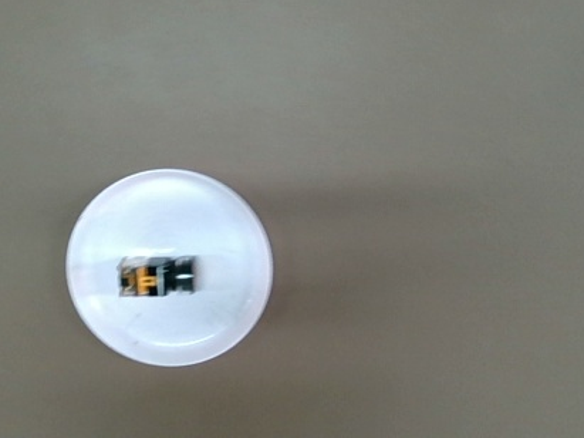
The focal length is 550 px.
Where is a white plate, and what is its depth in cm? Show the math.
Position in the image: (165, 212)
Edge pixels: (98, 196), (240, 339)
Size in the image = sqrt((240 - 98)^2 + (339 - 196)^2) = 202 px
Real size ≈ 18.5 cm
Distance = focal length * real size / size in the image = 550 * 18.5 / 202 = 50.4 cm
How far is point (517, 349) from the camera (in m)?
0.529
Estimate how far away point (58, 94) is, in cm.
47.9
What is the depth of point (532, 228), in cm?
50.3
